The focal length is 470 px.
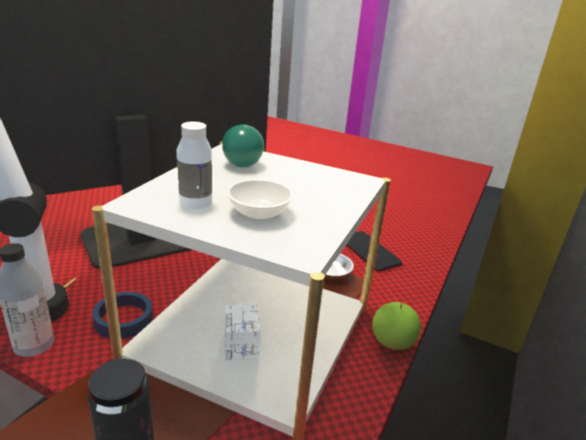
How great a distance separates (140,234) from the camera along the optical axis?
3.286ft

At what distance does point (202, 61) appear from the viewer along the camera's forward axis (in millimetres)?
934

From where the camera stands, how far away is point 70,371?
703mm

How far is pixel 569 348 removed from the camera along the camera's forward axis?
1.07m

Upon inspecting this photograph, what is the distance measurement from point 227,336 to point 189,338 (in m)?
0.09

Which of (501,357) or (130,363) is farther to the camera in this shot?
(501,357)

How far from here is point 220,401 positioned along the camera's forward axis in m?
0.67

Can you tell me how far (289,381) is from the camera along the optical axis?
693 mm

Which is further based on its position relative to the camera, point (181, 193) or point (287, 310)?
point (287, 310)

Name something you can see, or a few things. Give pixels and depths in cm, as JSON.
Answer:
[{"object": "bowl", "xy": [259, 197], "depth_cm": 64.6}, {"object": "bottle", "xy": [194, 167], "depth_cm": 59.3}, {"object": "ball", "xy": [243, 146], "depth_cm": 71.6}]

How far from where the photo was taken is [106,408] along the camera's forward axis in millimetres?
502

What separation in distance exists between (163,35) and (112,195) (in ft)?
1.64

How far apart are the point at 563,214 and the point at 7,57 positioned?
1655 mm

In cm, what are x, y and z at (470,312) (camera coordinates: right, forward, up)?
(72.5, 193.7, -37.7)

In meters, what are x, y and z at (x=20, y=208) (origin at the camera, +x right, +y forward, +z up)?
(-0.397, 0.689, 0.017)

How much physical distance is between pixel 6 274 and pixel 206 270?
37.2 centimetres

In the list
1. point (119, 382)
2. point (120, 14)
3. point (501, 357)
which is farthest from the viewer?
point (501, 357)

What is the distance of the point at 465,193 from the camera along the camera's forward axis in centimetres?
140.5
